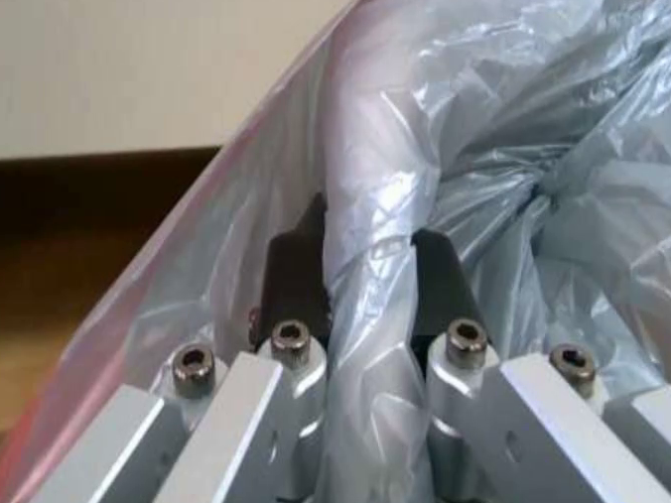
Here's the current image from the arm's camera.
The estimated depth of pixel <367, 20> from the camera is 129 mm.
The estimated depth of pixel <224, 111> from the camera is 318 mm.
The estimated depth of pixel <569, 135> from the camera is 155 mm.
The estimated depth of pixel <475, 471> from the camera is 96 mm.
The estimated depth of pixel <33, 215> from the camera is 546 mm.
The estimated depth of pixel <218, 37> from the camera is 288 mm.
